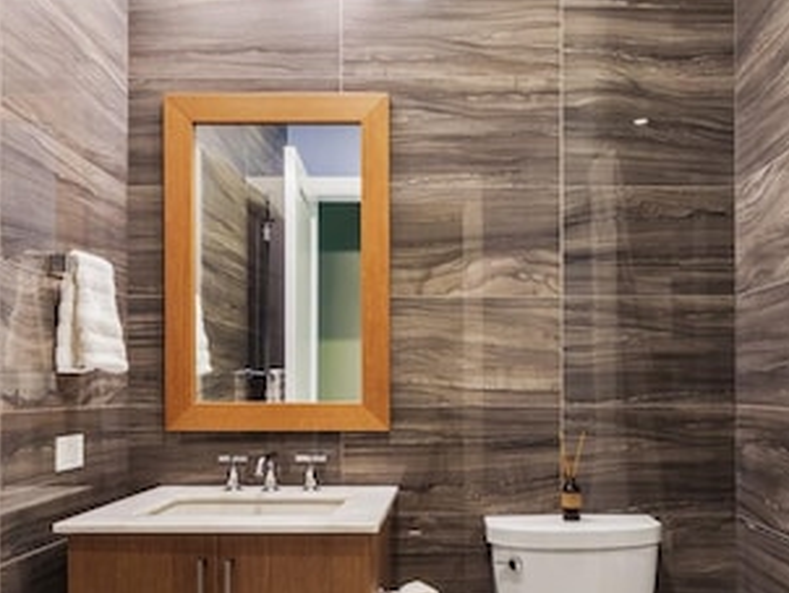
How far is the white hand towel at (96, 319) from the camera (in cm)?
186.4
